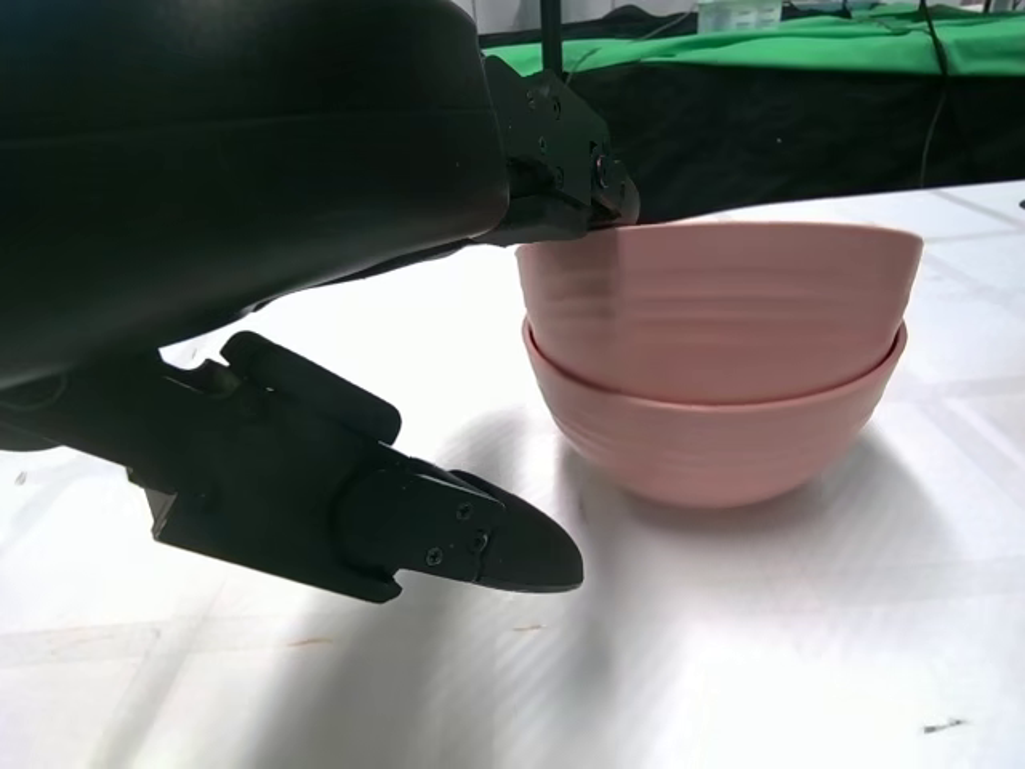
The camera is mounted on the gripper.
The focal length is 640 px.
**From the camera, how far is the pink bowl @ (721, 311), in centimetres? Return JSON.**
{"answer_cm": 15.4}

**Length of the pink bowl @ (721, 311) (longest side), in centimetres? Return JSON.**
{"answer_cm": 9.8}

